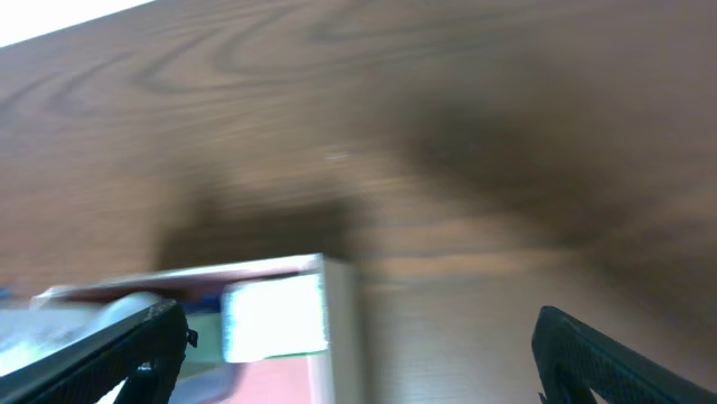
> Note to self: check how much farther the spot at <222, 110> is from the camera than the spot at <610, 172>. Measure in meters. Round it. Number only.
0.09
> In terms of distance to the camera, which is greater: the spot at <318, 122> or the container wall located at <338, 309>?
spot at <318, 122>
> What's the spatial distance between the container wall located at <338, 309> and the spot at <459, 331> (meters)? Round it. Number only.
0.09
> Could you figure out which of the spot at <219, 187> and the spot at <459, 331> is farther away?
spot at <219, 187>
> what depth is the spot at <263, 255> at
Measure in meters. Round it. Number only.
0.31
